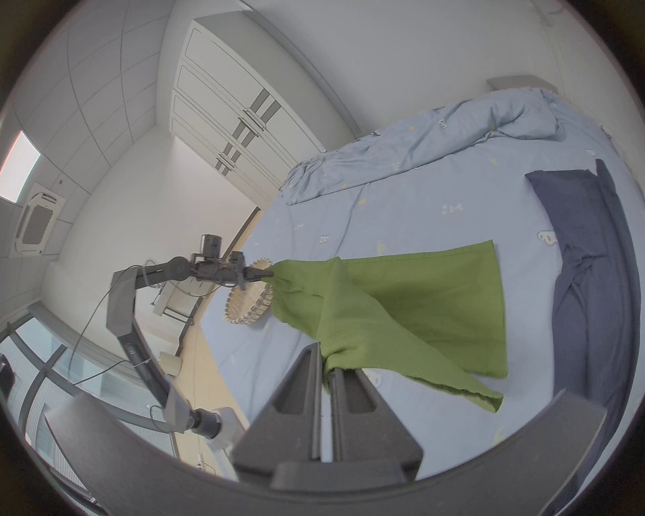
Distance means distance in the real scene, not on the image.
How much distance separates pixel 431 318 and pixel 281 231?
2.614 feet

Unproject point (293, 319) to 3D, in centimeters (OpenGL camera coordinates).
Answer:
(-7.3, -15.9, -43.2)

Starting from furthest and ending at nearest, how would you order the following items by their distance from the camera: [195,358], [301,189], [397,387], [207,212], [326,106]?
[207,212]
[195,358]
[326,106]
[301,189]
[397,387]

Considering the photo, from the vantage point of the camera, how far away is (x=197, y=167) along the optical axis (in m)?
2.66

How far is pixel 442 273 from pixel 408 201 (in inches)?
10.08

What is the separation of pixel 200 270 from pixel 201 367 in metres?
2.33

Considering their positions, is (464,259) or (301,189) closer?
(464,259)

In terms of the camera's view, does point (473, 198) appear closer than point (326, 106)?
Yes

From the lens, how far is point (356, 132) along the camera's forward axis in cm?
140.3

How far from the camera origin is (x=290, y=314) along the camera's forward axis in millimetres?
446

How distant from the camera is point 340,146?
129.5 cm

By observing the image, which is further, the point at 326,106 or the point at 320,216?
the point at 326,106

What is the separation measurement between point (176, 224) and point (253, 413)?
139.58 inches

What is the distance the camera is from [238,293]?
70.2 centimetres

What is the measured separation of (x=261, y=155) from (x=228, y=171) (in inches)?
29.52

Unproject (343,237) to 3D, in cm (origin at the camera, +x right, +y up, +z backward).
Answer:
(6.8, 6.4, -54.6)

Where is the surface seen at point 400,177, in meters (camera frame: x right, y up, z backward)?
(0.270, 0.277, -0.535)

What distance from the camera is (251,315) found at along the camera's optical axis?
1.730 feet

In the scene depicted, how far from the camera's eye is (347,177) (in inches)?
28.28

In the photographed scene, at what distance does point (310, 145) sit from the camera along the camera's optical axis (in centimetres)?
121.7

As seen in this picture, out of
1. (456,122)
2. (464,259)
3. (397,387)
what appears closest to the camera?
(397,387)

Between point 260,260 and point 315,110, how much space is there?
1.25 m

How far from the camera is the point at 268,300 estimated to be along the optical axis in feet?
1.84
